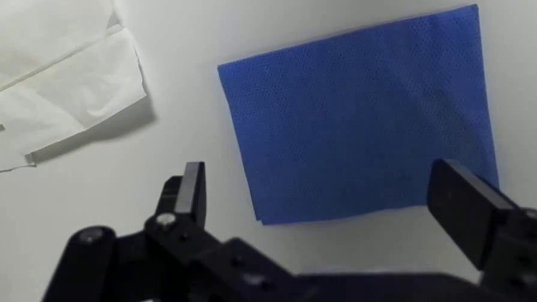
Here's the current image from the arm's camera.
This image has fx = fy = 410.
Estimate the folded blue cloth at (x=353, y=112)'s real width, not how big it looks in the image.
A. 12.3 centimeters
B. 24.5 centimeters
B
